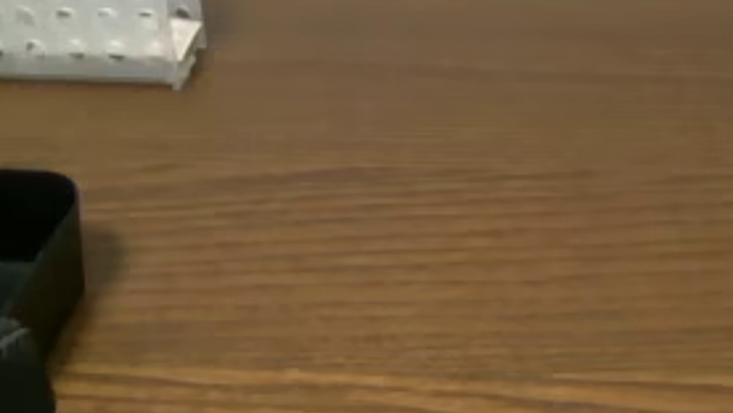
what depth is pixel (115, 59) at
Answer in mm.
476 millimetres
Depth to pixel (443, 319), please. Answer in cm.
33.1 centimetres
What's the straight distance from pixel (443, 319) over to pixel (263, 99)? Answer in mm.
183 millimetres
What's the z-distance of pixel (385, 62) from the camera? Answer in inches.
19.1 inches
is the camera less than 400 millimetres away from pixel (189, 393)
Yes
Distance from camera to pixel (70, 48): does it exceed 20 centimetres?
Yes
